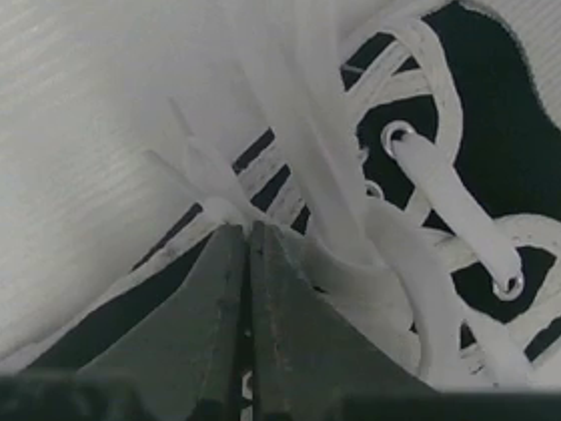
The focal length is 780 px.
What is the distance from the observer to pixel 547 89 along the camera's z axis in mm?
182

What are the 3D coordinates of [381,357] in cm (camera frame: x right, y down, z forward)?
(1.1, 1.6, 8.7)

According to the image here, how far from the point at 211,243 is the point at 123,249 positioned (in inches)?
3.35

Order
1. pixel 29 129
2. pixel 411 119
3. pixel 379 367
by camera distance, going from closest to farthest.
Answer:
pixel 379 367, pixel 411 119, pixel 29 129

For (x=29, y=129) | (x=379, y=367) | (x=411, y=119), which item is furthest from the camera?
(x=29, y=129)

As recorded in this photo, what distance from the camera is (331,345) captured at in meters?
0.089

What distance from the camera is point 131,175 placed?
21.1cm

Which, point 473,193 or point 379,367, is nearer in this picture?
point 379,367

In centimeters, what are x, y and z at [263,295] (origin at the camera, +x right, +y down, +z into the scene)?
(-0.2, 1.1, 10.6)

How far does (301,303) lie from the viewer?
10.4 centimetres

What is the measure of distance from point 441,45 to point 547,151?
0.035m

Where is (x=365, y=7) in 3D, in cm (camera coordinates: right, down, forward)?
(2.4, -5.7, 21.4)

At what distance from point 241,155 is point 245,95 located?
0.017 m

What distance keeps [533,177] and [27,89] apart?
0.430ft

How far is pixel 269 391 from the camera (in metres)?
0.076

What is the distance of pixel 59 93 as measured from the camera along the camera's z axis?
0.679ft

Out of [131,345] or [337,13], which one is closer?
[131,345]

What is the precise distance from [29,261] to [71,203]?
0.019m

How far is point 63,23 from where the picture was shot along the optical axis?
0.206 metres

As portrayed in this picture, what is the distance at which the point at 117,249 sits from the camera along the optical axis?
21.2 cm

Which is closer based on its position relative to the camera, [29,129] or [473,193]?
[473,193]

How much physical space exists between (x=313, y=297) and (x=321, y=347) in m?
0.017

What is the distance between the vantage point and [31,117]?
0.207 metres
